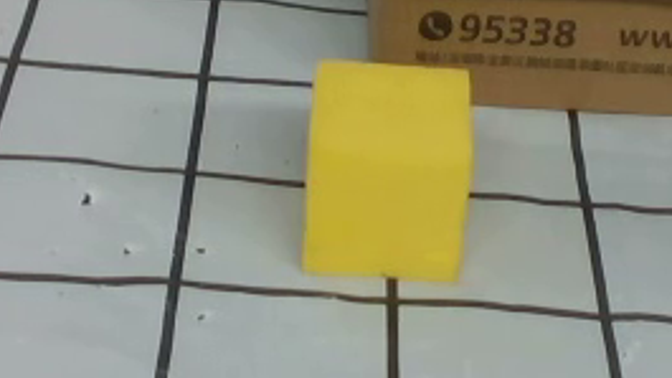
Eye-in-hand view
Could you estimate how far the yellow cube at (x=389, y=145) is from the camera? 33 cm
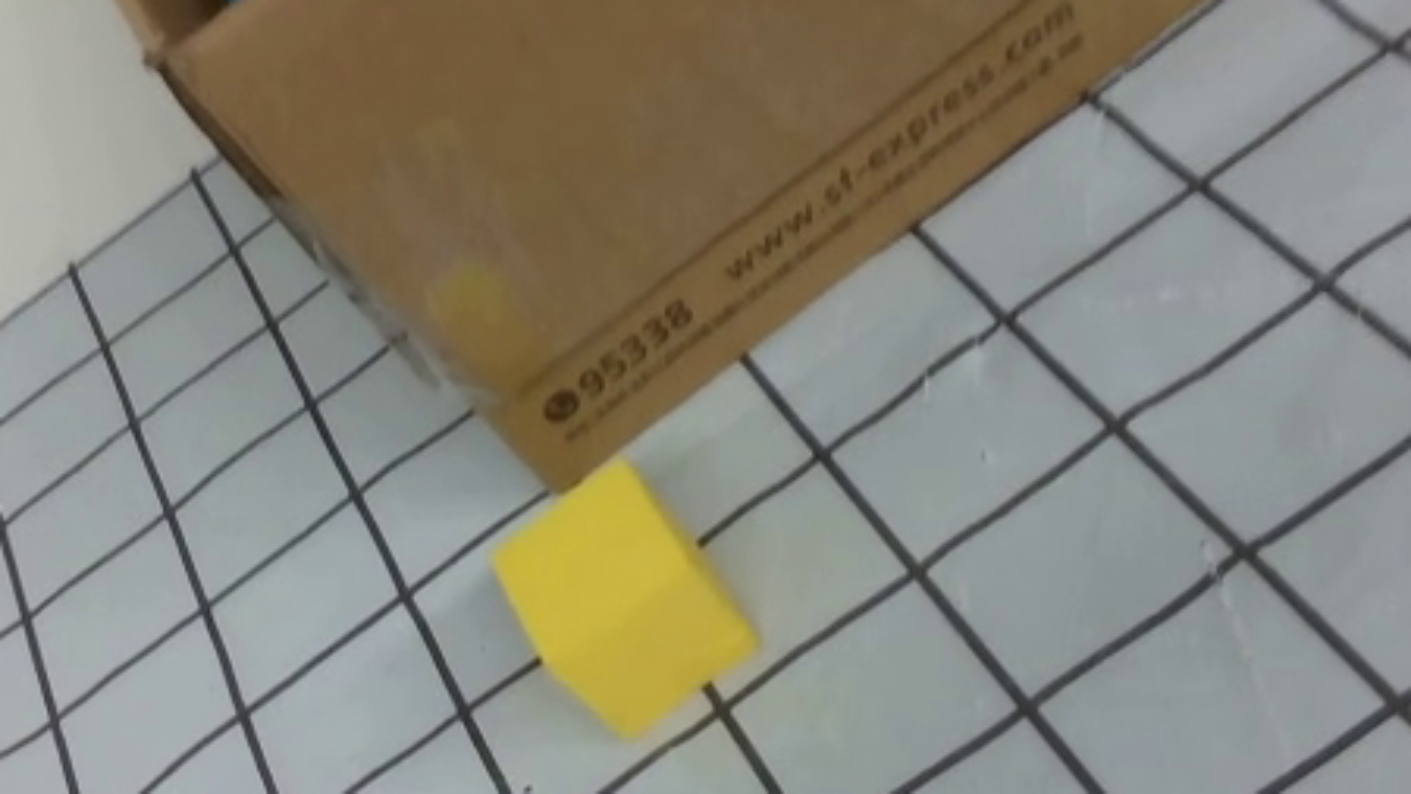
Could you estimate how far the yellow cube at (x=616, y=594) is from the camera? 37 cm
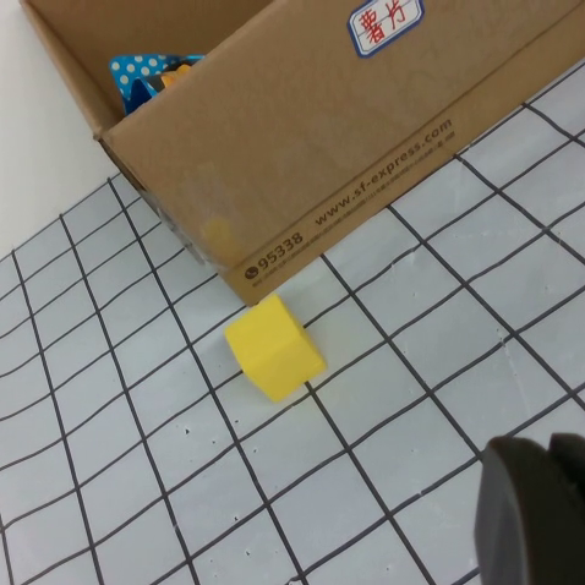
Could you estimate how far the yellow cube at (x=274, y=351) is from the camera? 38 cm
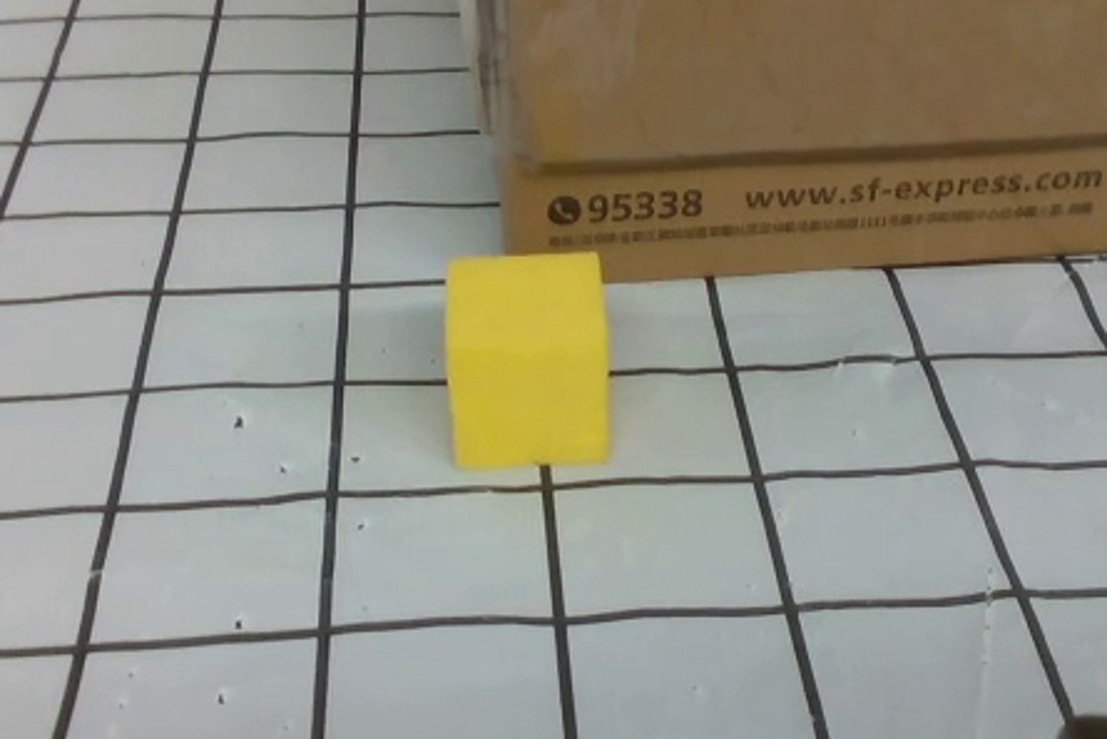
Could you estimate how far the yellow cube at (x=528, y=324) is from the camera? 33 cm
